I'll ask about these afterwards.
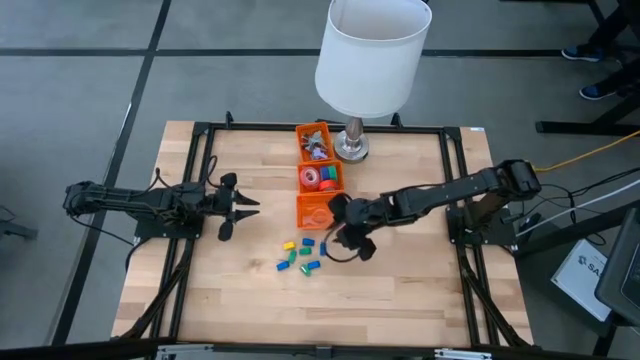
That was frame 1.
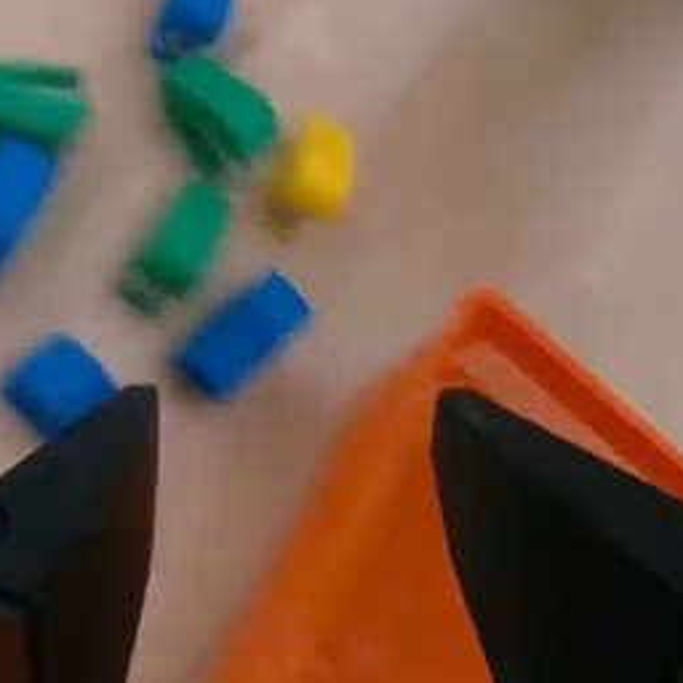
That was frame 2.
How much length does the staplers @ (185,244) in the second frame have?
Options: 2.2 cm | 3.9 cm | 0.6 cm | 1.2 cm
3.9 cm
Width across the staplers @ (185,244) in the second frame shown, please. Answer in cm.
1.8 cm
